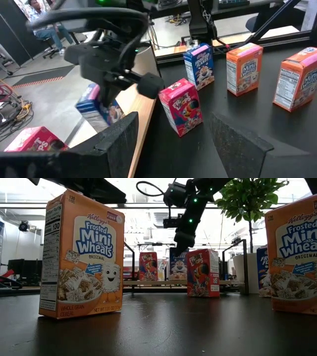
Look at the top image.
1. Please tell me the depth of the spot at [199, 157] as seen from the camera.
About 33.9 centimeters
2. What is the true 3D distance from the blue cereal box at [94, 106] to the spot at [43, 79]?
About 387.0 centimeters
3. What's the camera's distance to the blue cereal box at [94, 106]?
About 31.0 centimeters
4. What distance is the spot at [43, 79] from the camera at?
About 336.8 centimeters
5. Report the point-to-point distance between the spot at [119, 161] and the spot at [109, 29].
About 21.3 centimeters
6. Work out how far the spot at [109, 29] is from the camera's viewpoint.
About 23.6 centimeters
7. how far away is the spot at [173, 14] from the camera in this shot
About 97.0 centimeters
